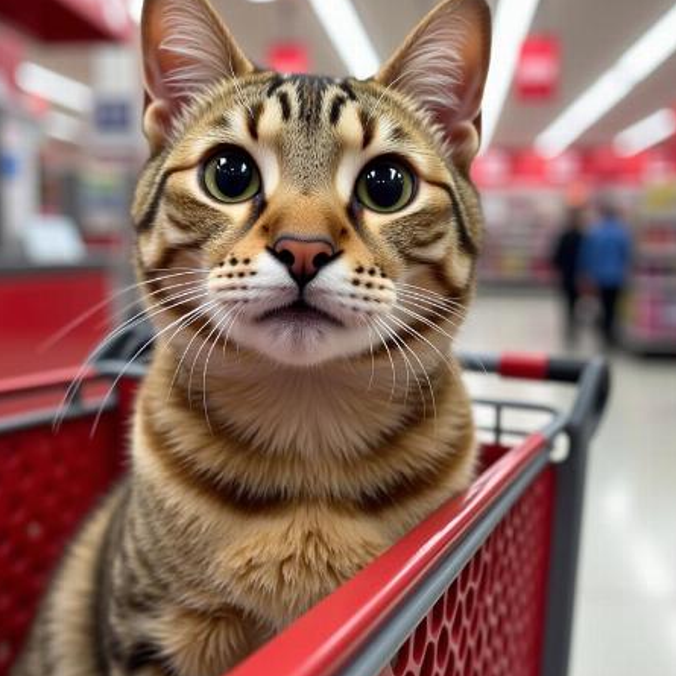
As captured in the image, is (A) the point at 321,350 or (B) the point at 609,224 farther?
(B) the point at 609,224

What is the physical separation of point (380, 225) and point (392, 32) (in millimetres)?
7790

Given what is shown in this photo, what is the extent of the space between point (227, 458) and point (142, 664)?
9.9 inches

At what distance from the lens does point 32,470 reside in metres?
1.32

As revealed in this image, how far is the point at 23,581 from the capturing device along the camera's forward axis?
1.32 metres

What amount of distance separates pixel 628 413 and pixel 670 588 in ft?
8.80

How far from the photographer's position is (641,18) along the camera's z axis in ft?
25.6

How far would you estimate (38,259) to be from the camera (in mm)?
3158

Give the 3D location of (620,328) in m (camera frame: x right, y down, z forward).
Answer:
(2.93, -0.09, 8.36)

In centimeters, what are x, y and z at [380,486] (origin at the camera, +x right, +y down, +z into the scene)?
(5, 16, 88)

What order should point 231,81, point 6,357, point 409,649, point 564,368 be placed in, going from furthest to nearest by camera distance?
point 6,357 → point 564,368 → point 231,81 → point 409,649

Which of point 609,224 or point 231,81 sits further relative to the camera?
point 609,224

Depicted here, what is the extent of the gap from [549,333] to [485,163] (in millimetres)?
9676

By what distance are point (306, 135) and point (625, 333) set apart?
7.73m

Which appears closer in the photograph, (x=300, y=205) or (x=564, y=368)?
(x=300, y=205)

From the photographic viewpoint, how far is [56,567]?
4.12 feet

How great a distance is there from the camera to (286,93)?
0.89 metres

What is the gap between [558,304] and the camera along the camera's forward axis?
44.8 feet

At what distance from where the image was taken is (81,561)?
121 centimetres

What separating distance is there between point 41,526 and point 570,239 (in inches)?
335

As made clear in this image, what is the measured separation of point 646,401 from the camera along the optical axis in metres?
5.45

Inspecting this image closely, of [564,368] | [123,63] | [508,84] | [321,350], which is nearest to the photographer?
[321,350]

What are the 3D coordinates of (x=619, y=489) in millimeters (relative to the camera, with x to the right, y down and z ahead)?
(1190, 644, 3411)
